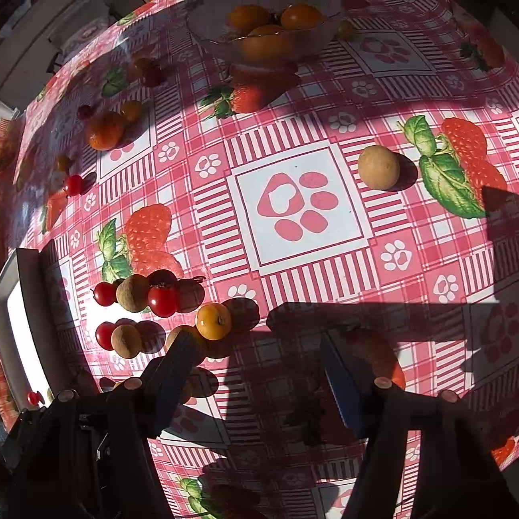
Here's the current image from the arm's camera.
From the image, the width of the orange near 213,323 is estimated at 0.8 inches.
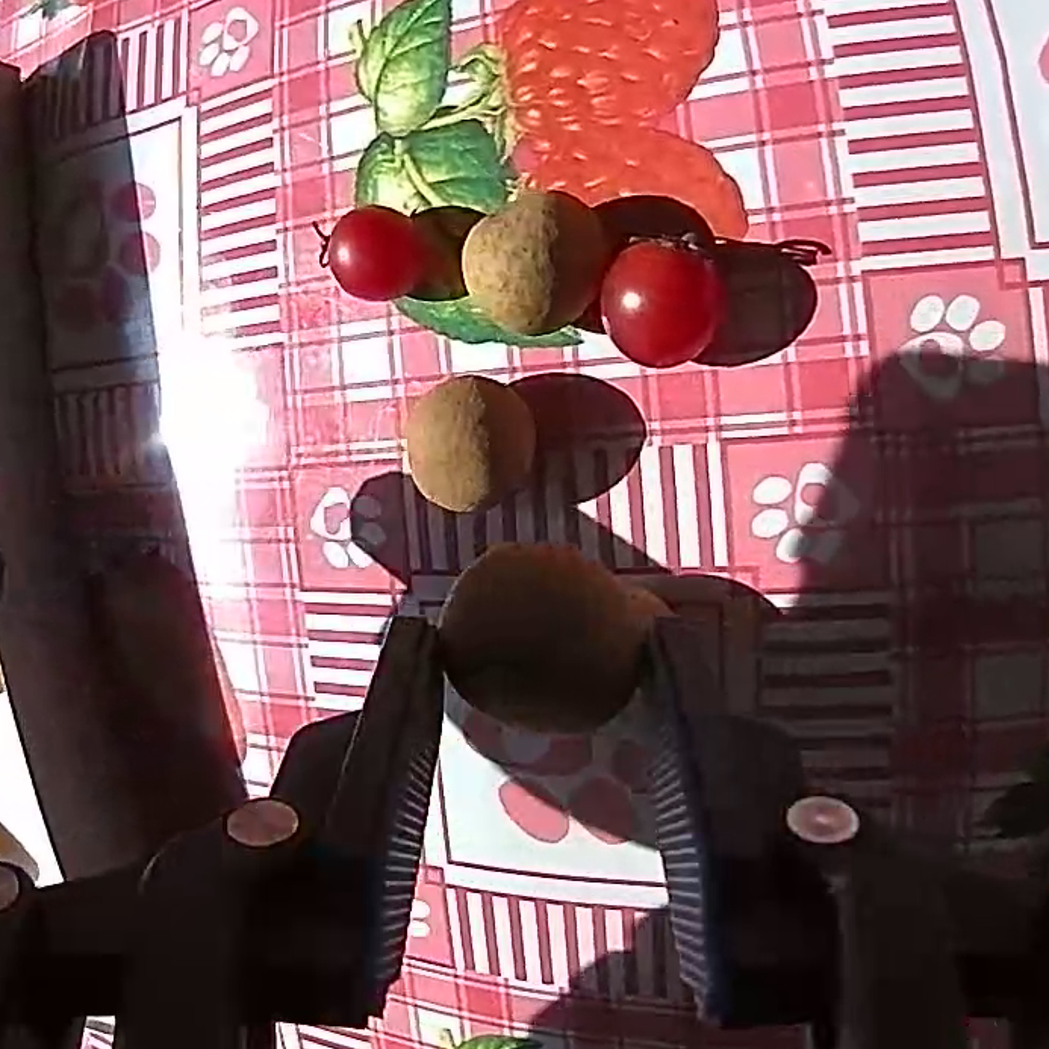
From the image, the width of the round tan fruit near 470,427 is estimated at 0.9 inches.
